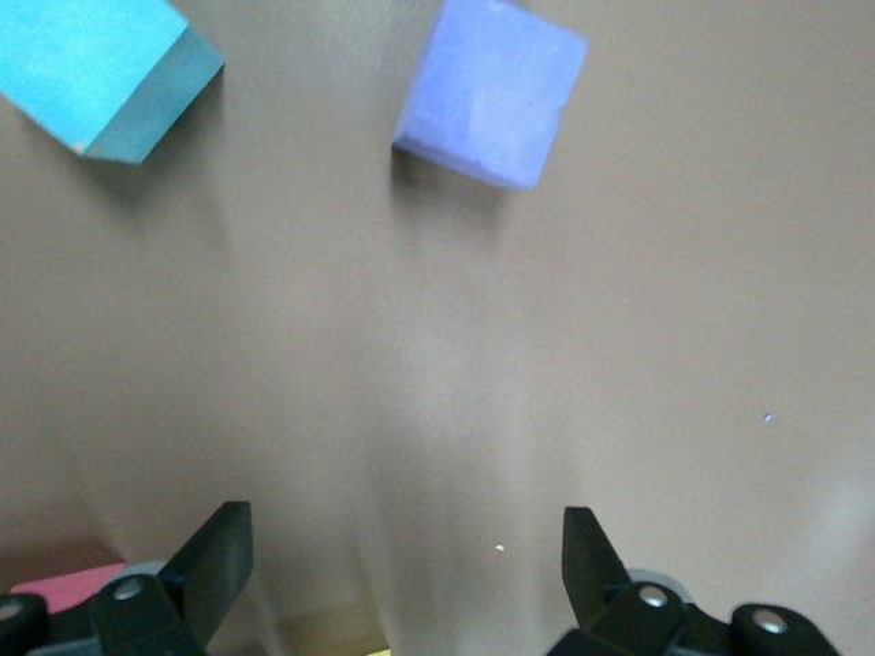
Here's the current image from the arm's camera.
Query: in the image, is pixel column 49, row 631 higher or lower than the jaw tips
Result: lower
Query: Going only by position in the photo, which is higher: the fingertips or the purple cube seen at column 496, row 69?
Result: the purple cube seen at column 496, row 69
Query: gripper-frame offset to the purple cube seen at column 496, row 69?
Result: 3.2 centimeters to the right, 16.1 centimeters up, 5.5 centimeters forward
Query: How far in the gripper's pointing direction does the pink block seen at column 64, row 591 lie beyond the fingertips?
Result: 11.3 centimeters
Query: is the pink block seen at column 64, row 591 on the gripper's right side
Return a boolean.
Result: false
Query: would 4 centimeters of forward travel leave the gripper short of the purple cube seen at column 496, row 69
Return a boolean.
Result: true
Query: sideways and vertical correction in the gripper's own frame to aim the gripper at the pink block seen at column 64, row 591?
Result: 19.4 centimeters to the left, 8.7 centimeters down
